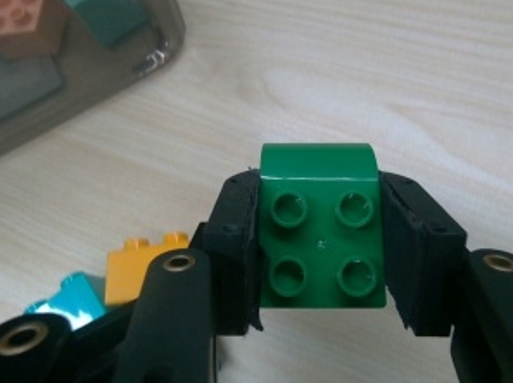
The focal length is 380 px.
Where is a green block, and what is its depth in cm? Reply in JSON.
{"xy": [320, 240], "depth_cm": 9.4}
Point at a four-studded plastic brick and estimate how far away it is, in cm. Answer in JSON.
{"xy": [23, 18], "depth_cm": 14.4}
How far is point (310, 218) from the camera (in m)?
0.095
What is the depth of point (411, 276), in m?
0.076
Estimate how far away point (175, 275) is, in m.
0.065
